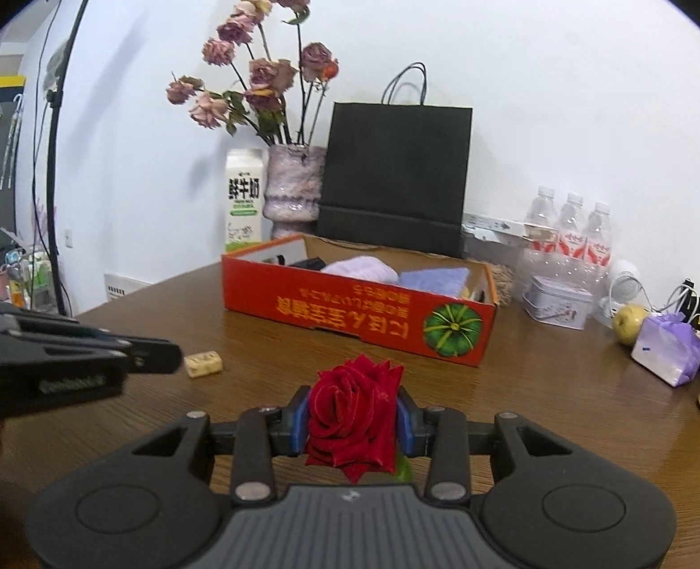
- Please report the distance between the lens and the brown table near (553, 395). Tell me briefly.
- The z-distance from the camera to the brown table near (553, 395) is 10.8 inches.
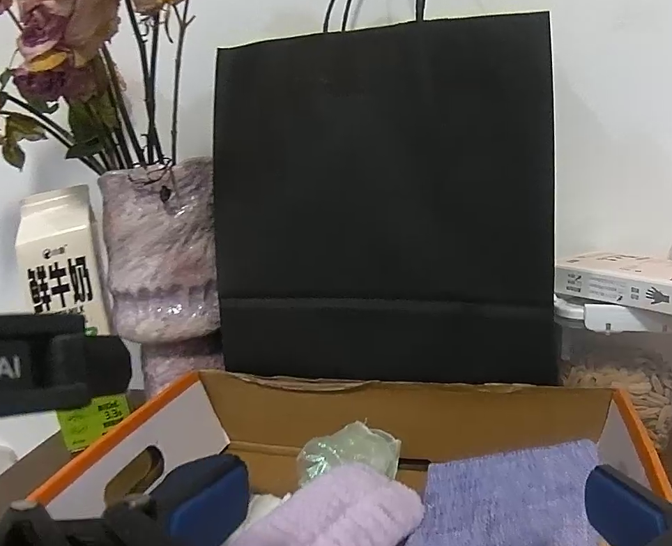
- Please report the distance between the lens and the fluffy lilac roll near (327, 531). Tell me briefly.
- The z-distance from the camera to the fluffy lilac roll near (327, 531) is 8.3 inches.
